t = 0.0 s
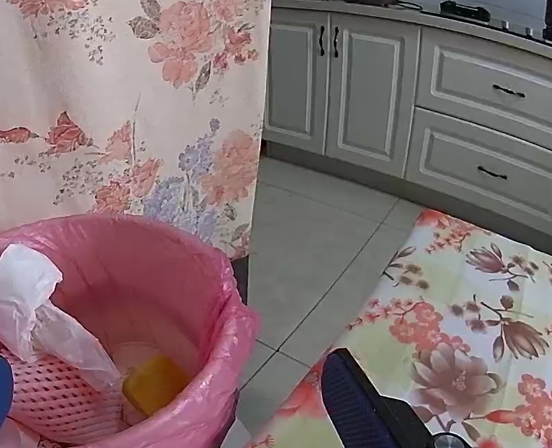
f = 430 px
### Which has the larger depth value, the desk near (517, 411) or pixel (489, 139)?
Pixel (489, 139).

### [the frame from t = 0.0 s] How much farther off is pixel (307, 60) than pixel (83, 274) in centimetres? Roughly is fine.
140 cm.

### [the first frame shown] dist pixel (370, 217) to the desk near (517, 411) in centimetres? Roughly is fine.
144 cm.

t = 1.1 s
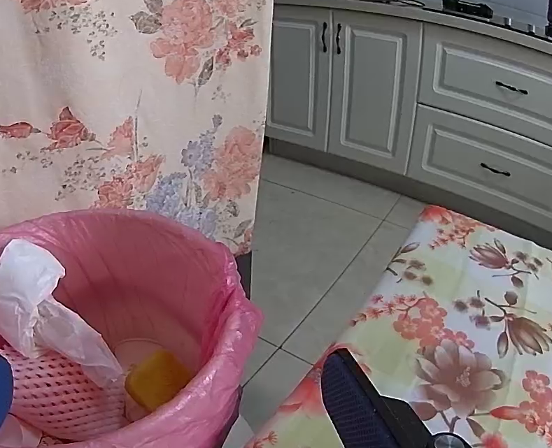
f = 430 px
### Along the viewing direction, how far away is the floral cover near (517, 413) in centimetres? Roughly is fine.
27 cm.

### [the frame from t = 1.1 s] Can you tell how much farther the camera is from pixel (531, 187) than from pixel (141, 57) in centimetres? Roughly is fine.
103 cm.

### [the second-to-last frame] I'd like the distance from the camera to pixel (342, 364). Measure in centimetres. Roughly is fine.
11 cm.

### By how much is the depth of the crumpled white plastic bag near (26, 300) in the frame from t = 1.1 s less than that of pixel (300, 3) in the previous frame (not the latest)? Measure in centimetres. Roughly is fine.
138 cm.

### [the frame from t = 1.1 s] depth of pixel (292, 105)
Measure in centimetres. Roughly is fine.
191 cm.

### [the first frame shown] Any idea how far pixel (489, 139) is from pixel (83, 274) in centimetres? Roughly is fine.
156 cm.

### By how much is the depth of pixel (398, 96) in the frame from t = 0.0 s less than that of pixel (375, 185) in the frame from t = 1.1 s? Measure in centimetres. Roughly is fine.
27 cm.

